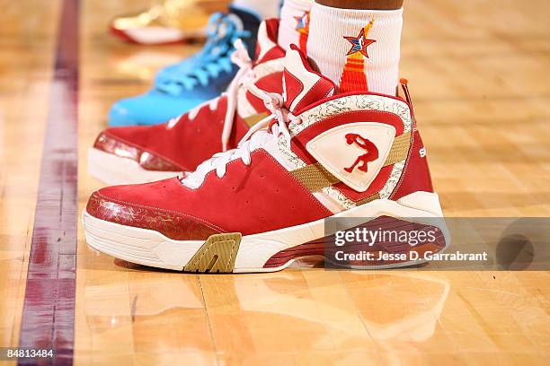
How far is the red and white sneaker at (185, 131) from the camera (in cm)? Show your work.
Edge pixels: (94, 177), (283, 49)
Actual span across the view ≈ 28.0 cm
Apparent span = √((283 - 94)² + (177 - 49)²) = 228 px
Focal length ≈ 1520 px
Distance = focal length · actual span / apparent span = 1520 · 28.0 / 228 = 186.7 cm
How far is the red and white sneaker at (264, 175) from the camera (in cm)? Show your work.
Edge pixels: (82, 218), (439, 205)
Actual span across the view ≈ 38.3 cm
Apparent span = √((439 - 82)² + (218 - 205)²) = 357 px
Distance = focal length · actual span / apparent span = 1520 · 38.3 / 357 = 163.1 cm
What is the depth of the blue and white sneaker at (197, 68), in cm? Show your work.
Edge pixels: (122, 125), (250, 11)
Actual span across the view ≈ 24.3 cm
Apparent span = √((250 - 122)² + (125 - 11)²) = 171 px
Distance = focal length · actual span / apparent span = 1520 · 24.3 / 171 = 216.0 cm
